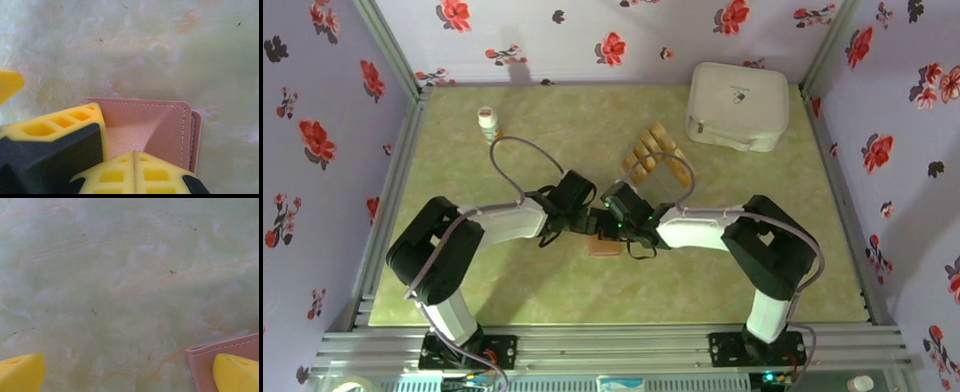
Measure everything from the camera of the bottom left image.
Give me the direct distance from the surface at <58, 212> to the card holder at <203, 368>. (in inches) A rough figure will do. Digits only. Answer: 5
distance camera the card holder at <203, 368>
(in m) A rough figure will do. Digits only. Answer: 0.10
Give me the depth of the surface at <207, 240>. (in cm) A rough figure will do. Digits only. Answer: 11
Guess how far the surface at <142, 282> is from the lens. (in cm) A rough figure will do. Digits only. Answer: 11
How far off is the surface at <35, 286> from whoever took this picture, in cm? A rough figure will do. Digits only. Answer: 11
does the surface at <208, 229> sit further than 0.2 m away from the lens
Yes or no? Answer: No.
